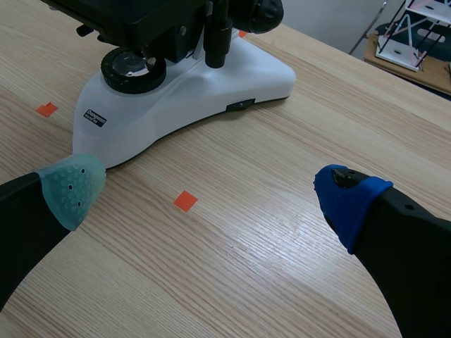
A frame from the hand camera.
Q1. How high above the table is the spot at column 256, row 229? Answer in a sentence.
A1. Its height is 0.0 centimetres.

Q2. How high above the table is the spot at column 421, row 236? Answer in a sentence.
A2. Its height is 22.1 centimetres.

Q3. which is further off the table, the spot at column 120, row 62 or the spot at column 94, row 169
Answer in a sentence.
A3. It's the spot at column 94, row 169.

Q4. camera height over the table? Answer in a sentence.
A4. The camera is at 28.1 centimetres.

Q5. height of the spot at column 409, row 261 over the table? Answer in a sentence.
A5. Its height is 21.4 centimetres.

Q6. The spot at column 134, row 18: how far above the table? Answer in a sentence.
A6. Its height is 18.5 centimetres.

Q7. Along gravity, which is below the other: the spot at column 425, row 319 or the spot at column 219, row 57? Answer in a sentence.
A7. The spot at column 219, row 57 is lower.

